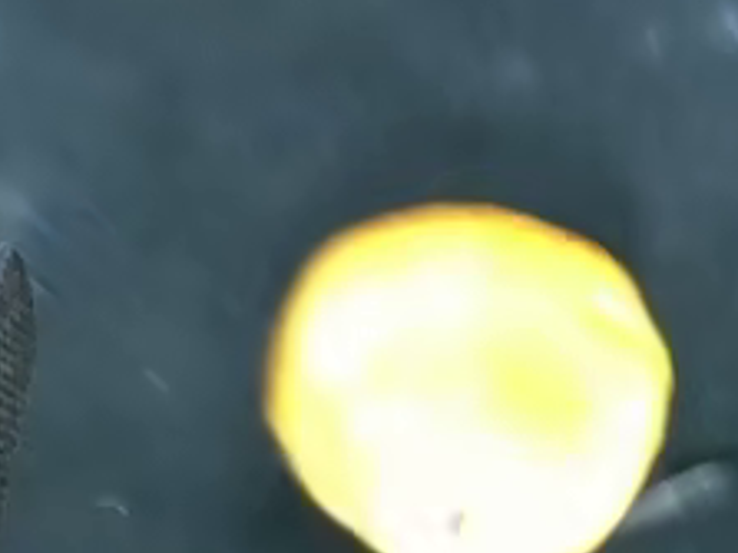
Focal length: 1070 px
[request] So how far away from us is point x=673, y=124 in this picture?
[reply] 0.228 m
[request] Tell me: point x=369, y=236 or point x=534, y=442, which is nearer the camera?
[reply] point x=534, y=442
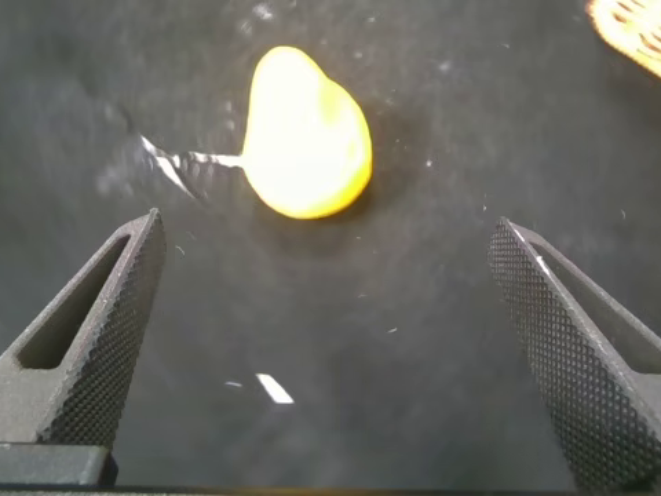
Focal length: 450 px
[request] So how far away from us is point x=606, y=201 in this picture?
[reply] 0.244 m
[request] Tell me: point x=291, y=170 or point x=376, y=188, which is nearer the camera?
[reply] point x=291, y=170
